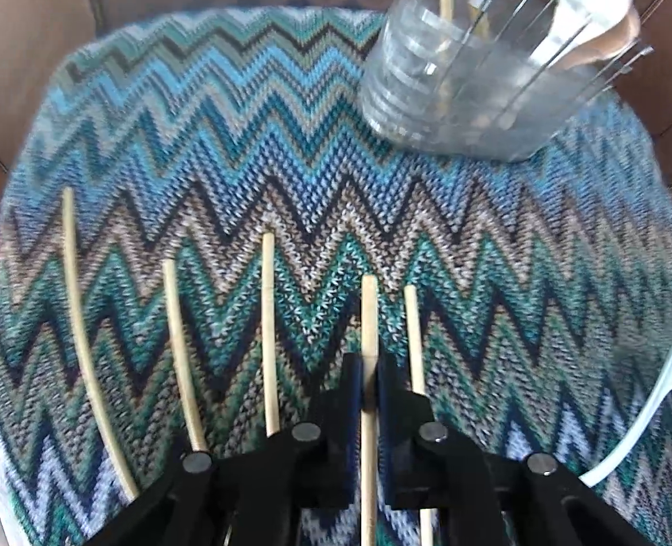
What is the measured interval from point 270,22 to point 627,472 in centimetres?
44.8

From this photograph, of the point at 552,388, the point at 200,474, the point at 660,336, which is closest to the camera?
the point at 200,474

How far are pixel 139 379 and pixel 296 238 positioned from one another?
4.19 inches

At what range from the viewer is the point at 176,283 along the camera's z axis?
0.162 metres

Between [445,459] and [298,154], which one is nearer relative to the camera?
[445,459]

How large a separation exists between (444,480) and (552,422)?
15.3 cm

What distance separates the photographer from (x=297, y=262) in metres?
0.175

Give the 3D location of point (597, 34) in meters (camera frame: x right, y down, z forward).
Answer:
(0.133, -0.127, 0.113)

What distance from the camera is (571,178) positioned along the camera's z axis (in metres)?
0.224

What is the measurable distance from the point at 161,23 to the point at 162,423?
0.301 metres

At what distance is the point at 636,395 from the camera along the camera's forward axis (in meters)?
0.180

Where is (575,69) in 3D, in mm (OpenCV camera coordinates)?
(124, -110, 132)

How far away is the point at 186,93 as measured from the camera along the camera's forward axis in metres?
0.198

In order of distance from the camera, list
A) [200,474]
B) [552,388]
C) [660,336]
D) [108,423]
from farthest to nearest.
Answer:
1. [660,336]
2. [552,388]
3. [108,423]
4. [200,474]

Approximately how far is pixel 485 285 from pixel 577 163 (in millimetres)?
154

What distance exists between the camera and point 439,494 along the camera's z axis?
0.205ft

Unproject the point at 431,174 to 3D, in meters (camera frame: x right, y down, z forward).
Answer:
(0.058, -0.061, 0.205)

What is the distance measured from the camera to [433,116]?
17.6 cm

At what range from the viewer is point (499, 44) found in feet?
0.403

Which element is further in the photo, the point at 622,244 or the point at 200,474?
the point at 622,244

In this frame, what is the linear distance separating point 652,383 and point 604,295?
0.093 m

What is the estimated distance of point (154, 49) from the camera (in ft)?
0.684

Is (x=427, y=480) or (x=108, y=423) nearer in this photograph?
(x=427, y=480)
